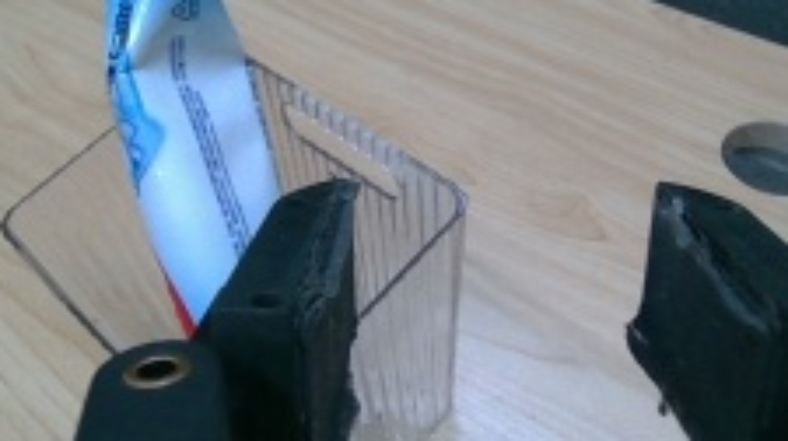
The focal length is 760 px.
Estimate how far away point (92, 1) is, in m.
0.47
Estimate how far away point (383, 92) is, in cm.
40.8
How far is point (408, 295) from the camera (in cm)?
19.8
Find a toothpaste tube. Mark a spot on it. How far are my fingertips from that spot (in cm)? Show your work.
Where the fingertips would meet: at (499, 275), depth ≈ 11.2 cm
Toothpaste tube: at (187, 103), depth ≈ 22.3 cm
Forward = object depth − fingertip depth = 22.3 − 11.2 = 11.1 cm
Right of the fingertips ≈ -8.3 cm
Down from the fingertips ≈ -4.2 cm
Distance = √(forward² + right² + down²) = √(11.1² + (-8.3)² + (-4.2)²) = 14.5 cm
